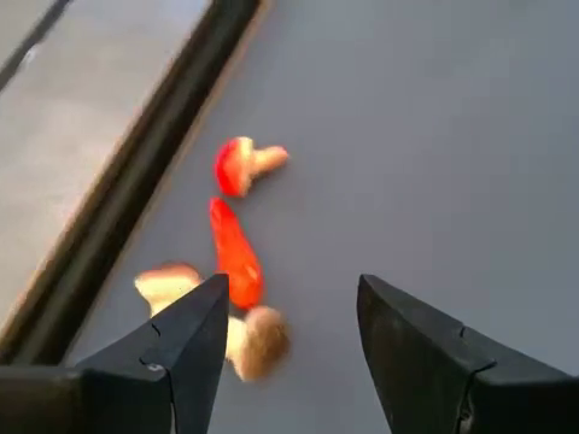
how far away is point (375, 48) from the camera in this shot
Tell me briefly.
=> Estimated at 0.223 metres.
How far does the camera sit from point (532, 177)? Tell me briefly.
=> About 0.189 metres.
Estimate depth: point (0, 59). Tell me briefly.
=> Close to 1.371 metres.
please estimate depth for point (443, 70)
Tell me briefly.
=> Point (443, 70) sits about 0.215 metres away.
How far from the camera would you say point (245, 305) is? Tell me briefly.
=> Looks like 0.166 metres.
Is point (87, 113) nearer than 3 metres to the camera or not?
=> yes
